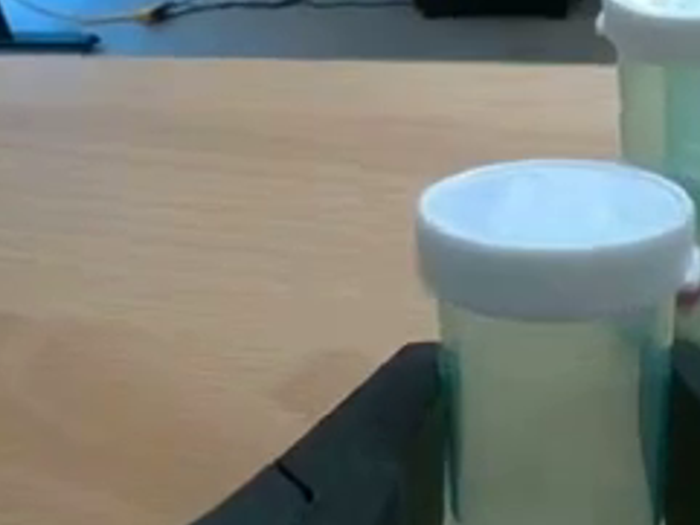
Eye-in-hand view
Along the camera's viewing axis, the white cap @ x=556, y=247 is 8.5 centimeters out.
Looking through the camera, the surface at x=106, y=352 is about 18.5 centimeters away.
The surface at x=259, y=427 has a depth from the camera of 16.2 centimeters.
